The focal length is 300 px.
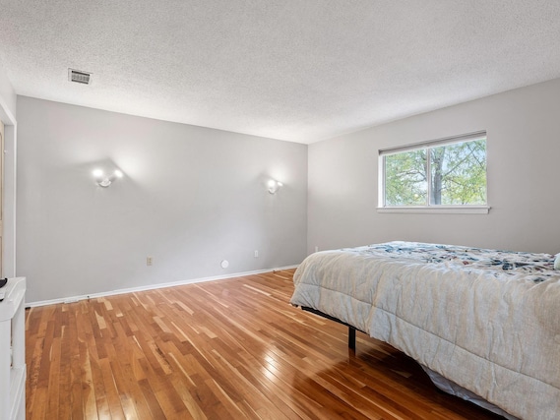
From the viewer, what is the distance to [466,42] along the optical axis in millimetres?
2277

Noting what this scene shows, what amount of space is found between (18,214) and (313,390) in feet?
12.5

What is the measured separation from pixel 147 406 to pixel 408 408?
151 centimetres

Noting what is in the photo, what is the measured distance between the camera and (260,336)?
2.68 m

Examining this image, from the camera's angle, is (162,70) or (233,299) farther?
(233,299)

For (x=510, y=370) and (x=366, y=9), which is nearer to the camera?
(x=510, y=370)

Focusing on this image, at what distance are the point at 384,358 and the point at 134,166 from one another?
3864 mm

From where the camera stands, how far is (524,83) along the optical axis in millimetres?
2960

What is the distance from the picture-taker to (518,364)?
52.8 inches

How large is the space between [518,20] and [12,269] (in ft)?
16.7

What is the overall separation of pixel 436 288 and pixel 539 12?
6.40ft

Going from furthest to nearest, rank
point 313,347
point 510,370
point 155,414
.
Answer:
1. point 313,347
2. point 155,414
3. point 510,370

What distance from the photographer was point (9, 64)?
112 inches

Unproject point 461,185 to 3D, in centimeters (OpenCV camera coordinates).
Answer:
(230, -31, 368)

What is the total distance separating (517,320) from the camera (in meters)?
1.38

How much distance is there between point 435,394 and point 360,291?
0.74 m

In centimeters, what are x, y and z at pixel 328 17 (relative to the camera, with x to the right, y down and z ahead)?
(33, -132, 204)

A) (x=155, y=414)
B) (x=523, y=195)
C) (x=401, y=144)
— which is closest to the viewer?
(x=155, y=414)

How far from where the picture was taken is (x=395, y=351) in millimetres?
2375

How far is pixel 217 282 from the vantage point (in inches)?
184

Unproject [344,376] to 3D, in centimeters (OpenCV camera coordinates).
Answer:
(45, 114, 203)

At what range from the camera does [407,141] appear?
4140mm

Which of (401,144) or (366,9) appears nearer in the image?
(366,9)
